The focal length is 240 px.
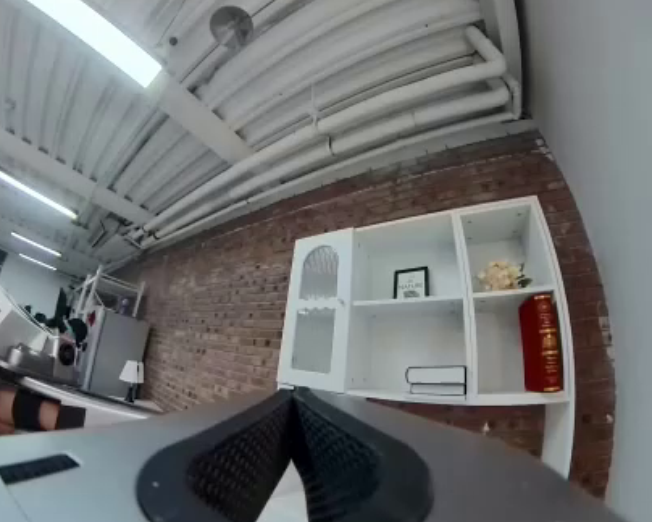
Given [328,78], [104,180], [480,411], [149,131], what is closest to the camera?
[480,411]

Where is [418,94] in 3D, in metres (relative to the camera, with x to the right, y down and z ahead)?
(0.451, -0.784, 1.019)

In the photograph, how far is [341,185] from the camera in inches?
65.54

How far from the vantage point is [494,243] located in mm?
952

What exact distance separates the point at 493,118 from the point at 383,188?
0.725m

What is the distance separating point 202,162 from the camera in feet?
6.690

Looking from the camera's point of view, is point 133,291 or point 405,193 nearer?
point 405,193

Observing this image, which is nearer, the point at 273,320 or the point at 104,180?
the point at 273,320

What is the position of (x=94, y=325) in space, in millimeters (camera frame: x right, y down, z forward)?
(-2332, 641, 1798)

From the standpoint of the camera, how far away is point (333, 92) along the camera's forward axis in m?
1.424

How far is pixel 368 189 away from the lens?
152.3 centimetres

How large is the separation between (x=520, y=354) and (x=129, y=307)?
3737 millimetres

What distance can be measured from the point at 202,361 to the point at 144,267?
94.42 inches

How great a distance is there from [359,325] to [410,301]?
0.241 metres

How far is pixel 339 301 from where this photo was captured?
0.926m

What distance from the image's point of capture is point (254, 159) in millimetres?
1504

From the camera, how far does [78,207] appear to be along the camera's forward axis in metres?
2.354

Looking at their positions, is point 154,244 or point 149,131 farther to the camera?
point 154,244

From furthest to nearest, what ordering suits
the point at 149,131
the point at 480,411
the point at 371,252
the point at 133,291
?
the point at 133,291 → the point at 149,131 → the point at 371,252 → the point at 480,411

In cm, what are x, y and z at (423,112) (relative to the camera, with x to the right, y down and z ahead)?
(51.0, -75.8, 112.8)

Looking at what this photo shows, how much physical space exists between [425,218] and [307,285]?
21.57 inches

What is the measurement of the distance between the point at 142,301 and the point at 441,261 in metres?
3.365

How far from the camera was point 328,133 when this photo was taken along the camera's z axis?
1311 millimetres
